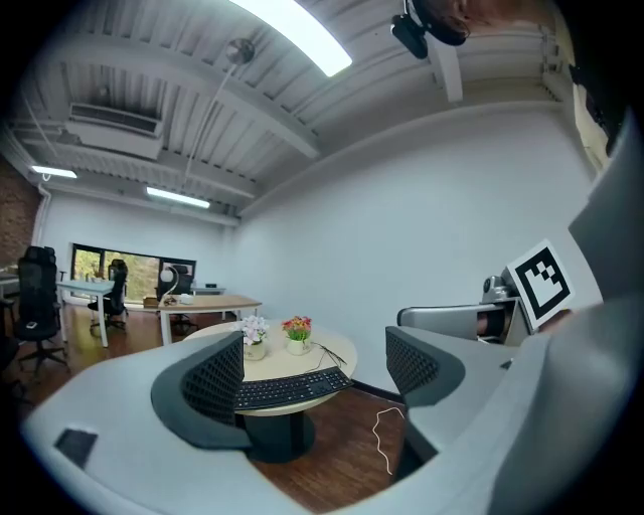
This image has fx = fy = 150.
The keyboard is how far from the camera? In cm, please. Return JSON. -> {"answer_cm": 44.2}
